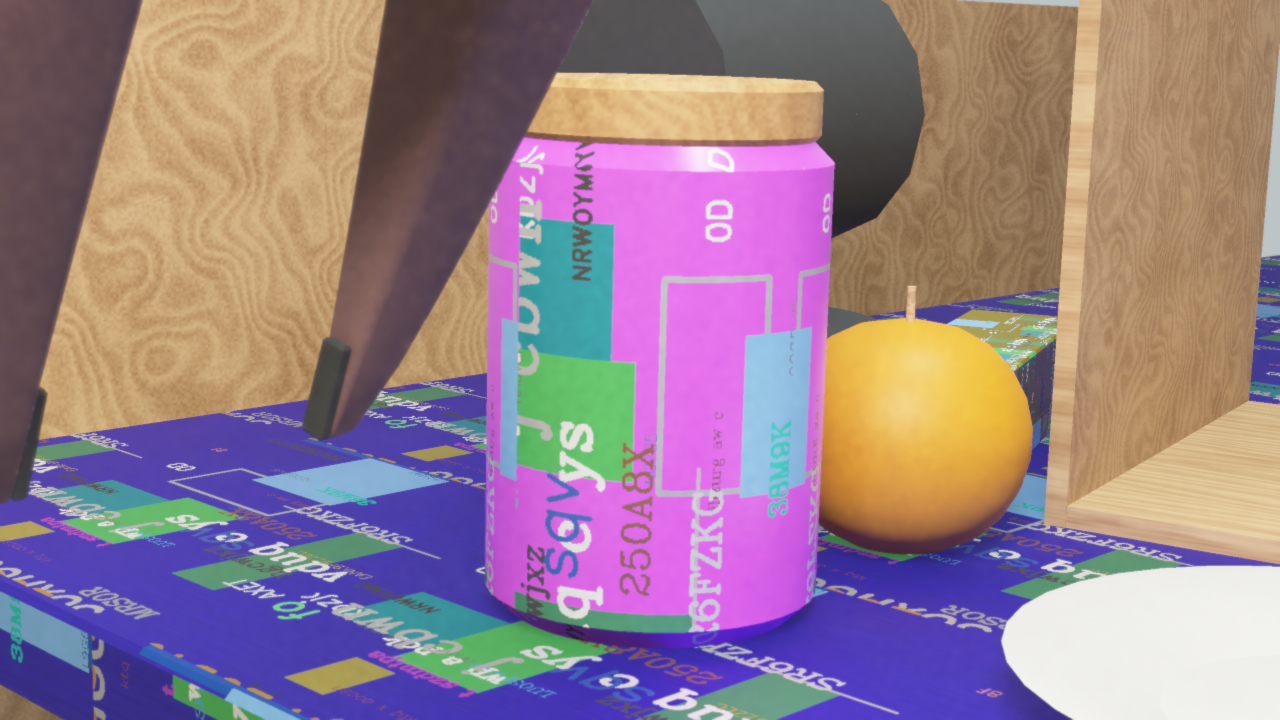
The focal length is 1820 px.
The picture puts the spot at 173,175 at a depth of 81.7 centimeters.
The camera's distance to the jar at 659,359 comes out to 42.6 centimeters.
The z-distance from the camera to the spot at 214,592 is 47.9 centimeters.
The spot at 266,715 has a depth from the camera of 39.9 centimeters.
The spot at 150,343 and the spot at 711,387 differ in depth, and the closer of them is the spot at 711,387.
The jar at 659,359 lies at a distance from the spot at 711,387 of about 1.4 centimeters.
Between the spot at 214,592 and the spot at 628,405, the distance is 13.0 centimeters.
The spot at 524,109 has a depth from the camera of 27.1 centimeters.
